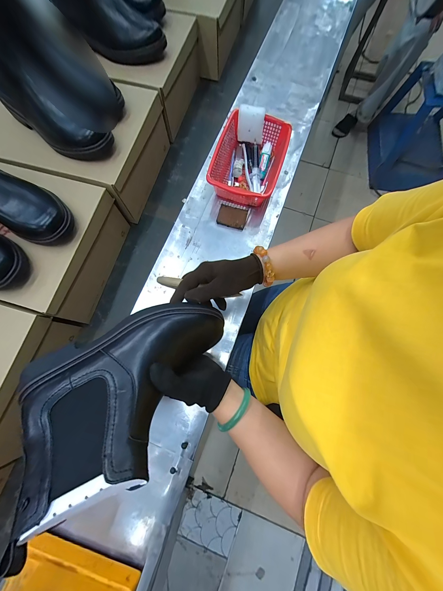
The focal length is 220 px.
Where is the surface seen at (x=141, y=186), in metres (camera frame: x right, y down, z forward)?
(-0.190, -0.259, 0.526)

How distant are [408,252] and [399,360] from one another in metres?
0.10

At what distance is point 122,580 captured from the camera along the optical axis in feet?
1.13

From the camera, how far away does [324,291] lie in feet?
0.83

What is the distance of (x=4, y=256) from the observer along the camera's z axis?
0.35 meters

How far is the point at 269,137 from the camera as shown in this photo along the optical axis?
0.54 m

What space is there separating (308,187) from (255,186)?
3.902 feet

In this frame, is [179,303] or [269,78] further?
[269,78]

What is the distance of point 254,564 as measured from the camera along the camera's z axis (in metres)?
0.99

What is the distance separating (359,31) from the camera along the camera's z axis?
1.34 metres

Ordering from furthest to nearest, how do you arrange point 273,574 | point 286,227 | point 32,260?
point 286,227 → point 273,574 → point 32,260

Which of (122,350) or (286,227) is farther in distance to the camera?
(286,227)

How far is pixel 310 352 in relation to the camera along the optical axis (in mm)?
232

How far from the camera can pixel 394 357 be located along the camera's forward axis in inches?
6.95

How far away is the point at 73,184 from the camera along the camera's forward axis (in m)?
0.42

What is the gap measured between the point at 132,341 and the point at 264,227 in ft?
1.31

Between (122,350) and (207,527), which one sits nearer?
(122,350)

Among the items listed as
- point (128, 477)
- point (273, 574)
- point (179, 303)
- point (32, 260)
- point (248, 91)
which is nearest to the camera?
point (128, 477)

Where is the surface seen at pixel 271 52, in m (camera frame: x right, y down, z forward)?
(0.157, -0.756, 0.688)

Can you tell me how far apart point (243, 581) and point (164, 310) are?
141.3 centimetres

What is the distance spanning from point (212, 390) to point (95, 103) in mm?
565

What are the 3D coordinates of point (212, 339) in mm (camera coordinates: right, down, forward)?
(-12, 63, 321)

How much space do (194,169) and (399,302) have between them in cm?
58.3
